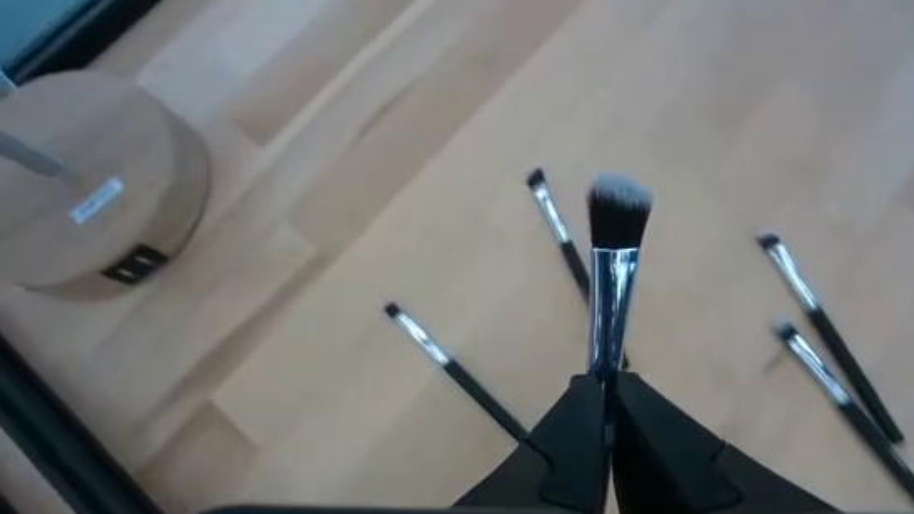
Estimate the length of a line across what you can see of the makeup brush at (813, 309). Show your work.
Real span: about 13.5 cm
Opposite edges: (763, 230), (898, 441)
Span in the image = sqrt((898 - 763)^2 + (441 - 230)^2) = 250 px
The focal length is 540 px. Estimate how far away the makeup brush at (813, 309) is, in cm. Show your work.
Depth = focal length * real span / span in the image = 540 * 13.5 / 250 = 29.2 cm
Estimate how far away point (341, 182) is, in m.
0.34
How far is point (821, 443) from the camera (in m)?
0.29
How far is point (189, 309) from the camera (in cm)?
32.3
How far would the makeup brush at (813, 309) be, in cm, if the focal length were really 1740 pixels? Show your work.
Depth = focal length * real span / span in the image = 1740 * 13.5 / 250 = 94.0 cm
